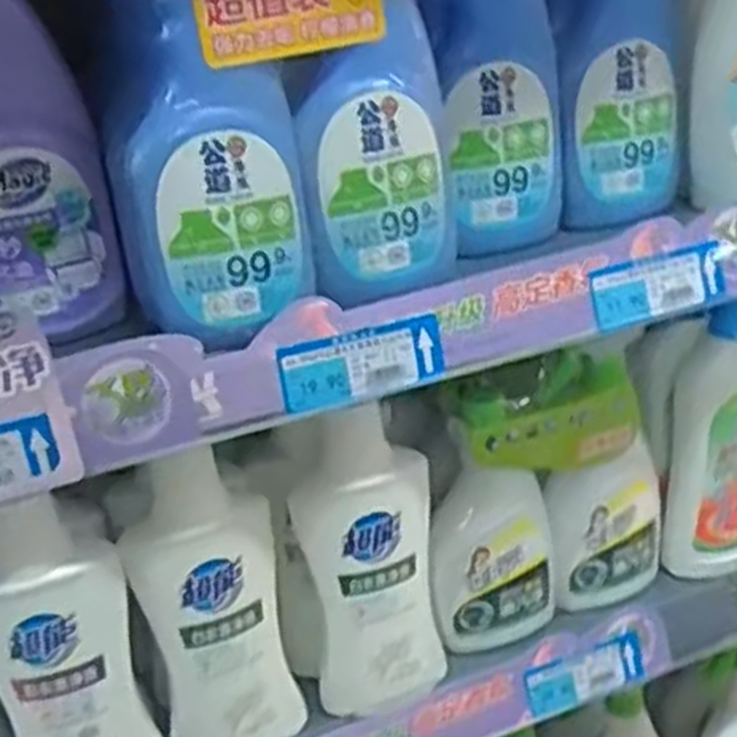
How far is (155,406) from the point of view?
20.97 inches

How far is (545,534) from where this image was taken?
0.734m

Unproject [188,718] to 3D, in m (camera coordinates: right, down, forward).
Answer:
(-0.120, 0.234, 0.644)

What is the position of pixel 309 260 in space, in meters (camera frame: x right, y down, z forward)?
(-0.034, -0.062, 0.563)

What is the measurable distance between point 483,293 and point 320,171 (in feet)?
0.409

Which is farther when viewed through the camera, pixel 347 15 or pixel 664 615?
pixel 664 615

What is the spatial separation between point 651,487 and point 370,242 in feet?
1.091

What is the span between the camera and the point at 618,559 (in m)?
0.768

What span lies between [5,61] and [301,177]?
0.195 metres

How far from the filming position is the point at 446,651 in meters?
0.737

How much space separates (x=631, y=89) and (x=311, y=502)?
35.1 centimetres

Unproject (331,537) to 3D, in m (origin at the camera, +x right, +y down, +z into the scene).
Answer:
(-0.024, 0.111, 0.635)

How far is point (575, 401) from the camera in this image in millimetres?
710

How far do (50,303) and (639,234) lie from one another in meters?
0.366

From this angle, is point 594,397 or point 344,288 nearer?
point 344,288

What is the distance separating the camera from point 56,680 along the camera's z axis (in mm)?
586

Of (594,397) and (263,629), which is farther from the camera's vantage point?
(594,397)

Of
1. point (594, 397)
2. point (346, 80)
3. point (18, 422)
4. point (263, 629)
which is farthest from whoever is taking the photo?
point (594, 397)

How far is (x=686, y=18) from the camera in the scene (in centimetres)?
67.4

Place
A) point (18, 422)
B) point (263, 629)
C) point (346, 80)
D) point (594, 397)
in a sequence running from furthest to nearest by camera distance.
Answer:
1. point (594, 397)
2. point (263, 629)
3. point (346, 80)
4. point (18, 422)

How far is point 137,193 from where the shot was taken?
525 mm

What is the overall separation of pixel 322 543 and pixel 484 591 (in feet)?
0.494

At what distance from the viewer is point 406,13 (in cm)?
56.5
